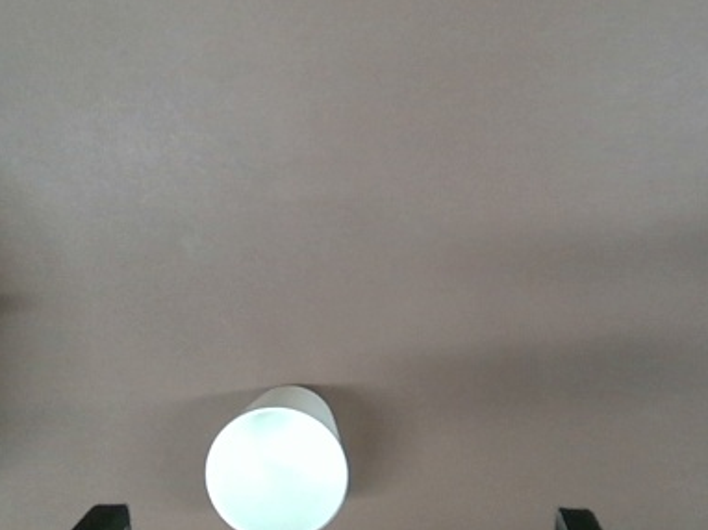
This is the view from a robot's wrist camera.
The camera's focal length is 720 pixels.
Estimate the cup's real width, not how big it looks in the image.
8.0 cm
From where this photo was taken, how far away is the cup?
38.9 cm
